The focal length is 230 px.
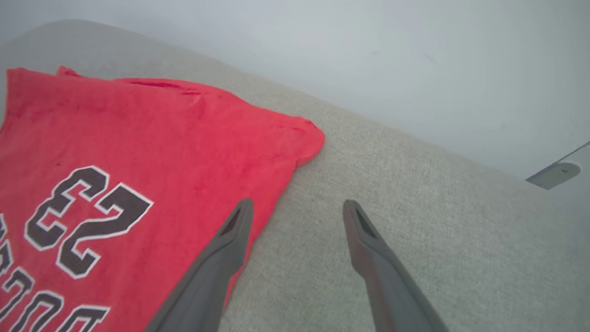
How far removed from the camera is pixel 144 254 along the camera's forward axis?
17.7cm

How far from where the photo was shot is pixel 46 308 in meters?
0.163

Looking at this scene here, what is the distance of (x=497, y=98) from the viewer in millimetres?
314

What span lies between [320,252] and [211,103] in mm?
197

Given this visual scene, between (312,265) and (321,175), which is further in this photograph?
(321,175)

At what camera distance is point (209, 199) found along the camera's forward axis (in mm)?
206

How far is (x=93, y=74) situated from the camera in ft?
0.976

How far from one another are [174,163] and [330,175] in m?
0.154

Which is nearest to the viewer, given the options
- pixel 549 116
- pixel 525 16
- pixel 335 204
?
pixel 335 204

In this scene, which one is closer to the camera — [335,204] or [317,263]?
[317,263]

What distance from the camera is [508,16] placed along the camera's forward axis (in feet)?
0.802

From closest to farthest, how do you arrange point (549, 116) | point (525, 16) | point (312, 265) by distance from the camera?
point (312, 265)
point (525, 16)
point (549, 116)

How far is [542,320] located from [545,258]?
57 millimetres

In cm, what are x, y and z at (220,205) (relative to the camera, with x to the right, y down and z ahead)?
(-6.6, 3.7, 20.3)

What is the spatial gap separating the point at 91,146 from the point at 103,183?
52 mm

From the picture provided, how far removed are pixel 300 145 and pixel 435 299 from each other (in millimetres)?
173

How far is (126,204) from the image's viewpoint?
0.202 metres

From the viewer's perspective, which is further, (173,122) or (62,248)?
(173,122)

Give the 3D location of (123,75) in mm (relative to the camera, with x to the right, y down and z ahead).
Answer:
(-227, -118, 296)

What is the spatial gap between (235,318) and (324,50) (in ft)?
1.226

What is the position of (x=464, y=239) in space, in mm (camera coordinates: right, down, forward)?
(153, 67, 202)

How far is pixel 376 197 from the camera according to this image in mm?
217

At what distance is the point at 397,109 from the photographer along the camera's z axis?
15.61 inches
